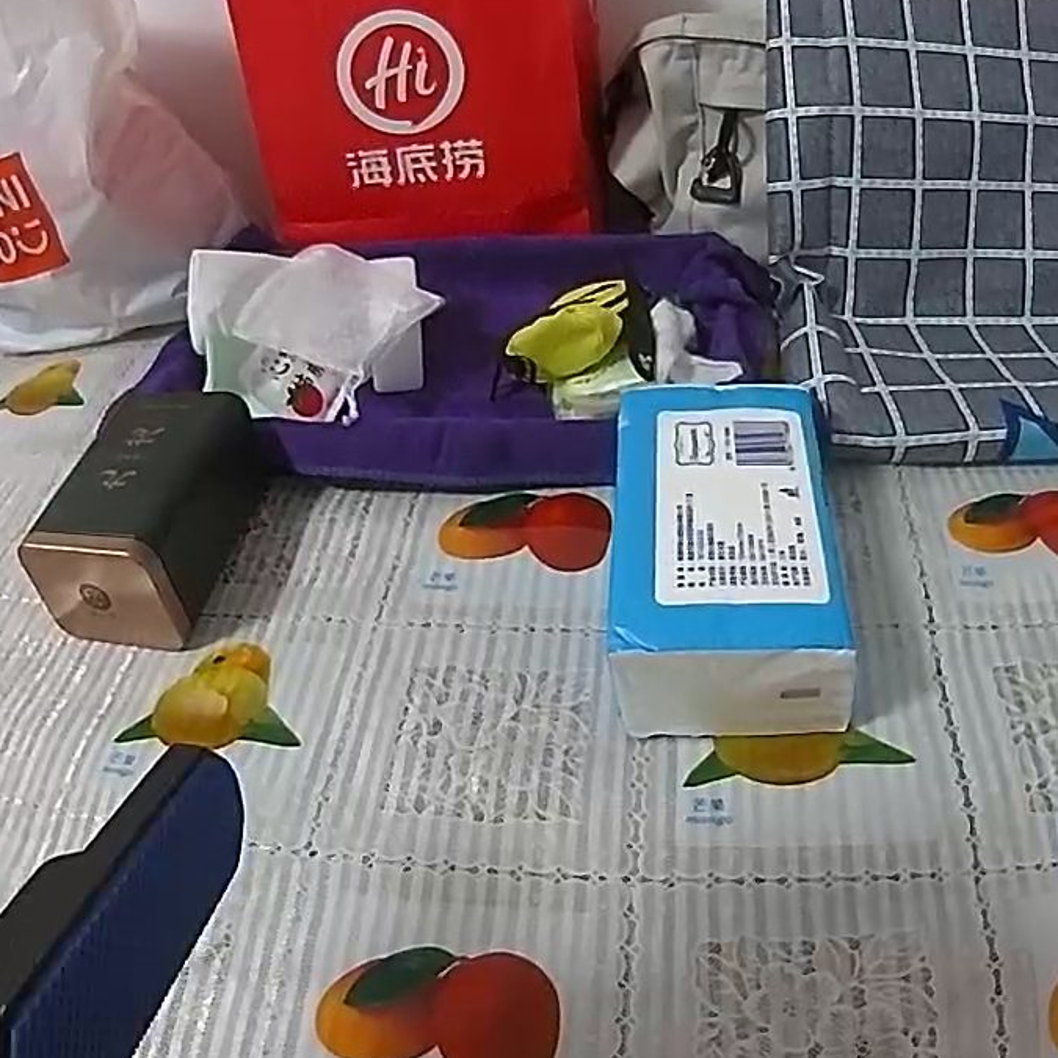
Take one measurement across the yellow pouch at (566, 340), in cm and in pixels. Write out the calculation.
True span ≈ 7.5 cm
Edges: (516, 371), (634, 300)
Apparent span = √((634 − 516)² + (371 − 300)²) = 138 px
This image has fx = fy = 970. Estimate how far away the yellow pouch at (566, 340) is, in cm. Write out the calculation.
Depth = focal length × true span ÷ apparent span = 970 × 7.5 ÷ 138 = 52.7 cm
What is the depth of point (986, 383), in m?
0.50
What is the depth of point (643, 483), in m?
0.40
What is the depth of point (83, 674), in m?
0.40
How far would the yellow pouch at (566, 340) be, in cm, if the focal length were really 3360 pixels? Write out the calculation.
Depth = focal length × true span ÷ apparent span = 3360 × 7.5 ÷ 138 = 182.6 cm
